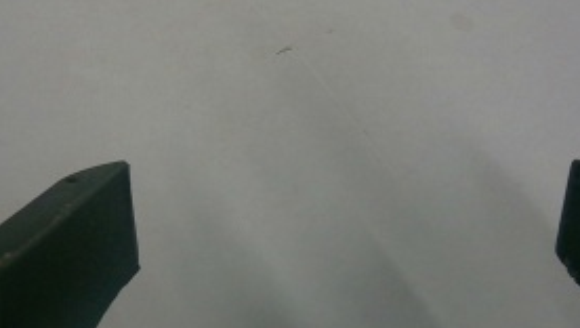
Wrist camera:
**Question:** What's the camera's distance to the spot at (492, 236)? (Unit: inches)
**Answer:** Estimated at 5.7 in.

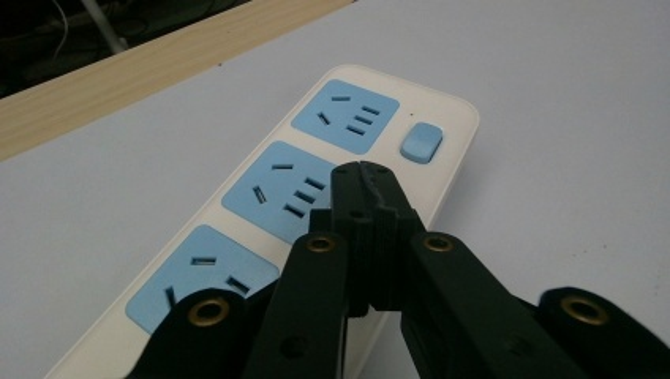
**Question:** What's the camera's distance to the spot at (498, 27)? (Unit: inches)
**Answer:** Estimated at 8.8 in.

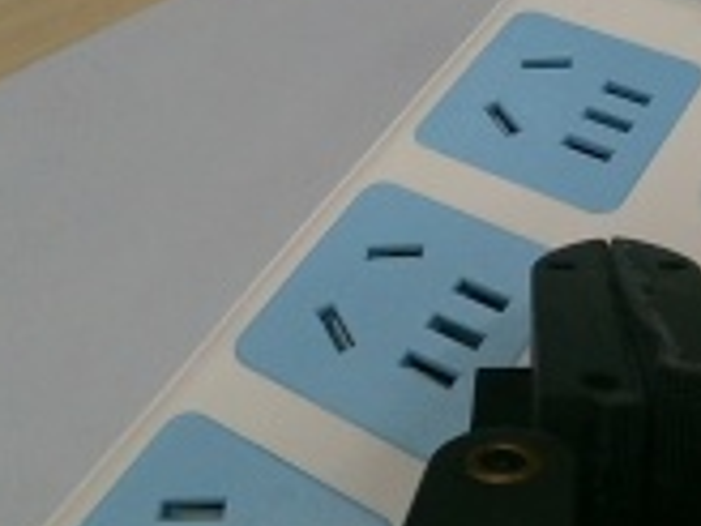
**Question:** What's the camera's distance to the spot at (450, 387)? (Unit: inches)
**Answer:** Estimated at 4.6 in.

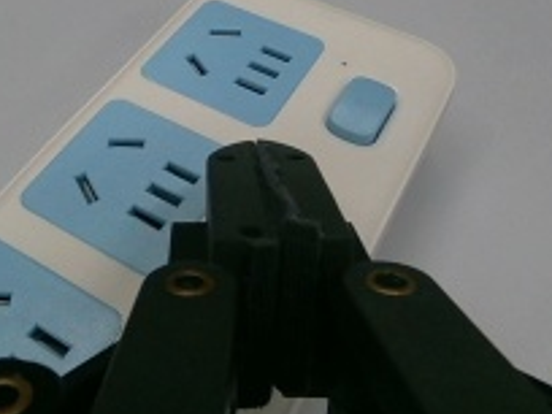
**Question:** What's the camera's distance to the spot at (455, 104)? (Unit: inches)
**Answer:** Estimated at 7.1 in.

